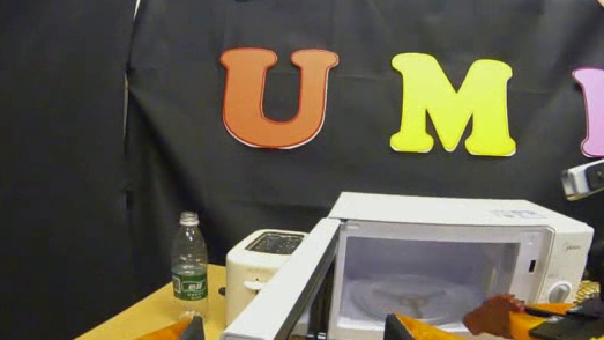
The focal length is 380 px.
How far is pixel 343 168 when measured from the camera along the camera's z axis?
90.2 cm

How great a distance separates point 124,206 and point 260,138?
0.419 metres

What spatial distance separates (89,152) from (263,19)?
1.965 feet

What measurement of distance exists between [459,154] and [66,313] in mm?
1085

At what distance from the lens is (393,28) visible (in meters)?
0.891

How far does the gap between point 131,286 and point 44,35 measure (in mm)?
771

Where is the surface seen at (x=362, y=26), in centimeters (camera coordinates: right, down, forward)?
(15.9, -43.1, 90.0)

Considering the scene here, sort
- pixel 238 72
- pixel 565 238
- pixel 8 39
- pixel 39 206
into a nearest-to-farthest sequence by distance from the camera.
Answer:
pixel 565 238 < pixel 8 39 < pixel 39 206 < pixel 238 72

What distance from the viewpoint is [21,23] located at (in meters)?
0.568

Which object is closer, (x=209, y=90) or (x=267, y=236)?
(x=267, y=236)

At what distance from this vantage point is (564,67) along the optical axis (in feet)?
2.620

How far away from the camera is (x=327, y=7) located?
2.966 ft

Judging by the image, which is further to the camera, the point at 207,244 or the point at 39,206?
the point at 207,244

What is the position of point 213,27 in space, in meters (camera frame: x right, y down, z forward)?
(-0.244, -0.441, 0.918)

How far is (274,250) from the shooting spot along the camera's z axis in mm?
575

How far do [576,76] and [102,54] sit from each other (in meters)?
1.266

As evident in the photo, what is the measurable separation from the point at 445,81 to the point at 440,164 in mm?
244

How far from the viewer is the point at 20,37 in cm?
57.5

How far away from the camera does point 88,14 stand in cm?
72.6

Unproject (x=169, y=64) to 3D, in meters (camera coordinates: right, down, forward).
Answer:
(-0.360, -0.323, 0.916)

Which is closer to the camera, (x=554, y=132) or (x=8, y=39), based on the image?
(x=8, y=39)

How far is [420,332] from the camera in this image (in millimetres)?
127

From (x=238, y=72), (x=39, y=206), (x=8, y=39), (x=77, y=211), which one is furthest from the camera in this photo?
(x=238, y=72)
